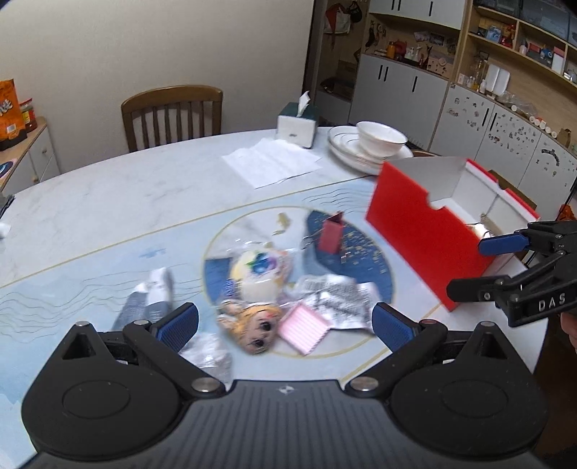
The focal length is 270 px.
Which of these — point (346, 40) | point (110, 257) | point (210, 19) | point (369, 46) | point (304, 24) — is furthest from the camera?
point (346, 40)

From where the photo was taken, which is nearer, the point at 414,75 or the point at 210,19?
the point at 210,19

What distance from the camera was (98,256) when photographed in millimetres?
314

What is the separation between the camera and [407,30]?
1881 mm

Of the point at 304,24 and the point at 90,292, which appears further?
the point at 304,24

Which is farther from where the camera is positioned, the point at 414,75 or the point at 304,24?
the point at 414,75

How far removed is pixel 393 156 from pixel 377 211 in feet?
0.754

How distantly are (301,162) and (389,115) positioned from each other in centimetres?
212.8

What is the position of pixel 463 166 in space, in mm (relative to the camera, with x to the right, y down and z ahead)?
(386, -161, 479)

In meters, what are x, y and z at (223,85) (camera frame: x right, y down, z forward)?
(-0.299, -0.735, 1.111)

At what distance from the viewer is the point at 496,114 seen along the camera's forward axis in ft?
4.346

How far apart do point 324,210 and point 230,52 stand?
1.050m

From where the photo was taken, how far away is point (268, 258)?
29.4cm

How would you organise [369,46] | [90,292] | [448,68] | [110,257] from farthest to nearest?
[369,46] → [448,68] → [110,257] → [90,292]

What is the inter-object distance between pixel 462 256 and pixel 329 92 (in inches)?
119.91

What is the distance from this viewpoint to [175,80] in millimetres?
977

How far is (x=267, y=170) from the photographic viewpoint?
1.685 feet

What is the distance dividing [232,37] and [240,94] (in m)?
0.308

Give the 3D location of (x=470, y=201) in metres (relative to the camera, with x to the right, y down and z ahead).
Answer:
(0.405, -0.084, 0.490)

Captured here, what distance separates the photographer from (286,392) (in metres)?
0.057

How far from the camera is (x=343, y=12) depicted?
2187 millimetres

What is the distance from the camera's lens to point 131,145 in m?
1.029

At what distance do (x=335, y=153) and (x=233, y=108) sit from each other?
90.1 cm
